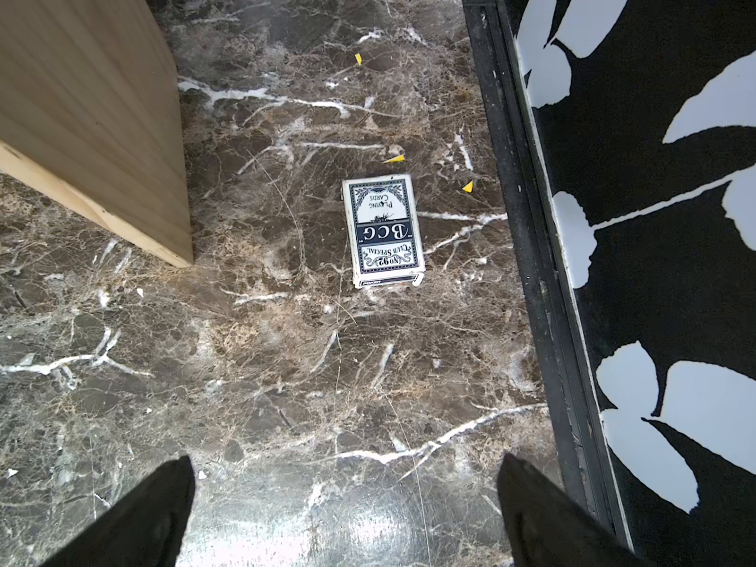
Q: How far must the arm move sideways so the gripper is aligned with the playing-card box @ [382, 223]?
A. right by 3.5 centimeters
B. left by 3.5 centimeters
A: A
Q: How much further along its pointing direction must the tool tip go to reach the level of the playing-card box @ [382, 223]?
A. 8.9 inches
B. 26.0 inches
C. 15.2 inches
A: A
